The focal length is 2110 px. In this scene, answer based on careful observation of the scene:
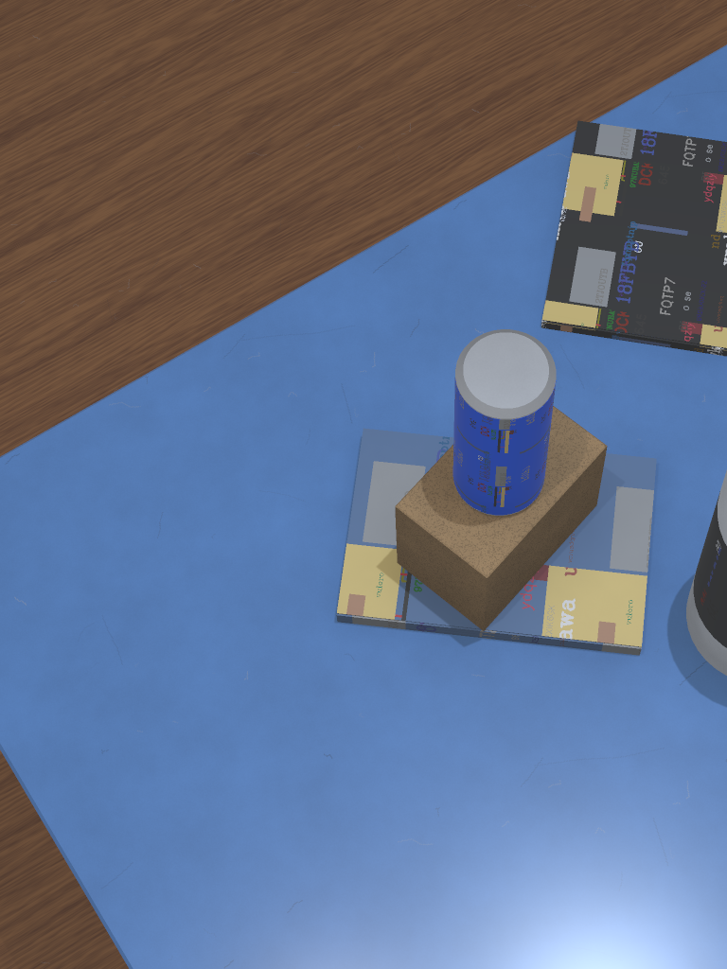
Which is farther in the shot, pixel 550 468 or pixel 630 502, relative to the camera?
pixel 630 502

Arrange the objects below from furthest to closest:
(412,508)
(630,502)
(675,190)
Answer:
1. (675,190)
2. (630,502)
3. (412,508)

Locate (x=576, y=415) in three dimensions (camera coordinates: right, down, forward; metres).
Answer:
(0.136, -0.044, 1.350)

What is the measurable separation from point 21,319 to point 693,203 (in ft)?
3.739

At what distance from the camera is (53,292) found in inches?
93.75

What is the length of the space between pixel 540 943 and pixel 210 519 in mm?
334

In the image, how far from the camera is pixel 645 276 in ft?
4.528

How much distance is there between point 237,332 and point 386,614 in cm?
22.6

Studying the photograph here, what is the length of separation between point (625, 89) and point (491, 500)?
1386 mm

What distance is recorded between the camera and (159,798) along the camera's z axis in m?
1.254

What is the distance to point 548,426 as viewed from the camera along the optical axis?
3.731 feet

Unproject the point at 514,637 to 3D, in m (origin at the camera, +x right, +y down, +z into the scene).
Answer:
(0.092, 0.093, 1.281)

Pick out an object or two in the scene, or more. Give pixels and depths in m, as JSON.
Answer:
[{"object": "can", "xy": [502, 420], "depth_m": 1.096}]

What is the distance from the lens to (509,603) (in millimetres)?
1285

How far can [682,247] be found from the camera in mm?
1389

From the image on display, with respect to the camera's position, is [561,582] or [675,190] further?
[675,190]

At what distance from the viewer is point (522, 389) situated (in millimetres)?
1097

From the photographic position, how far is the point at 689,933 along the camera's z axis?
3.974ft
